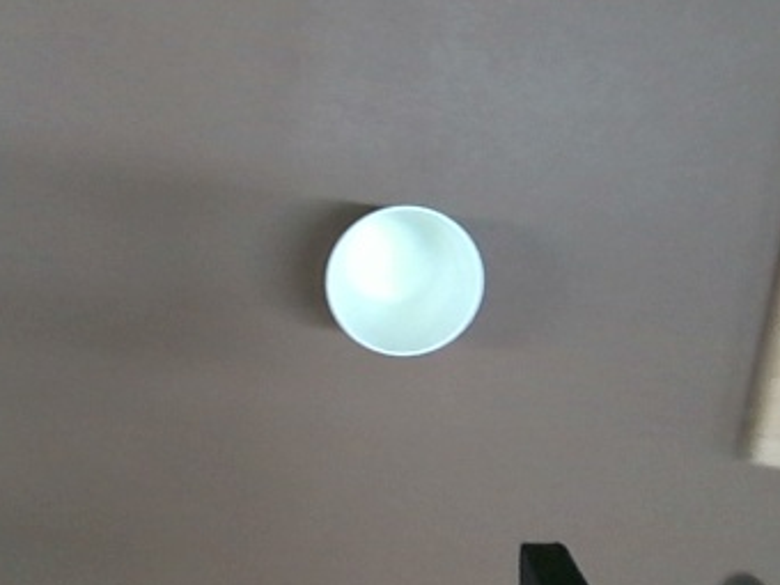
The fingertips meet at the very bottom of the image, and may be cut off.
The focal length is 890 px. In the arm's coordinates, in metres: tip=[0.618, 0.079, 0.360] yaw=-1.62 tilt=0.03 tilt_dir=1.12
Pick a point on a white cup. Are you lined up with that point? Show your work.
White cup: pixel (404, 271)
Going straight down, the gripper lands at: (310, 274)
Offset right in the picture ≈ 0.056 m
Offset up in the picture ≈ 0.002 m
Picture right, in the arm's axes = (cos(yaw), sin(yaw)) = (cos(-1.62), sin(-1.62)) = (-0.049, -0.999)
Picture up, in the arm's axes = (-sin(yaw), cos(yaw)) = (0.999, -0.049)
Move = offset right × picture right + offset up × picture up = 0.056 × (-0.049, -0.999) + 0.002 × (0.999, -0.049) = (-0.001, -0.056) m
Goal = tip + move = (0.618, 0.079) + (-0.001, -0.056) = (0.617, 0.023) m
Length of the move = √((-0.001)² + (-0.056)²) = 0.056 m
Lined up (within 0.02 m)? 0.056 ≥ 0.02, so no
